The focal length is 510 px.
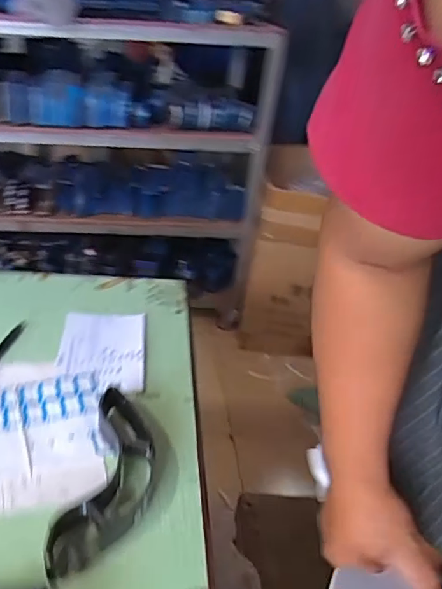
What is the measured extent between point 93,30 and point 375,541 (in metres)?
1.37

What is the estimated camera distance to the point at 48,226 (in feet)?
5.41

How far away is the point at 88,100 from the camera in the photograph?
1.45m

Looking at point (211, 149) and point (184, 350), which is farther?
point (211, 149)

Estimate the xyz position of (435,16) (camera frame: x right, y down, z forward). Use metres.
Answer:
(0.070, -0.092, 0.185)

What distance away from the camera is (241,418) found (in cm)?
164.1

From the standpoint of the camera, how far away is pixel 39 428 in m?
0.49

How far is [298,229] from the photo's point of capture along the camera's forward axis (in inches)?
64.58

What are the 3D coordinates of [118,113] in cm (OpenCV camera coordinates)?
(-31.1, -53.9, 151.7)

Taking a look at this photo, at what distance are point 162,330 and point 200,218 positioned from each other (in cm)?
111.5

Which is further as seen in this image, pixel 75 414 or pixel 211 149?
pixel 211 149

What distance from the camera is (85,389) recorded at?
1.774 ft

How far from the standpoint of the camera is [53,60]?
1769 mm

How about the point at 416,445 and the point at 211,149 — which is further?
the point at 211,149

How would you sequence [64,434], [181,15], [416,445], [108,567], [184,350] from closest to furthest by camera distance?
[108,567], [64,434], [416,445], [184,350], [181,15]

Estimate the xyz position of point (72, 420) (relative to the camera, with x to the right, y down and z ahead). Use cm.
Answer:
(-15.3, 13.0, 50.4)

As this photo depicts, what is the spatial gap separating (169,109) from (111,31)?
0.29 meters

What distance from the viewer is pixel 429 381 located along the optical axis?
51.6 centimetres

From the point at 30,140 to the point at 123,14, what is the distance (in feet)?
1.45

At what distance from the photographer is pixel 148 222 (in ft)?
5.65

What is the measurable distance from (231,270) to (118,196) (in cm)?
49.9

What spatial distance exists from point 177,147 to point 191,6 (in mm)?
377

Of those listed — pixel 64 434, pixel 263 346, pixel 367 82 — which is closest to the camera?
pixel 367 82
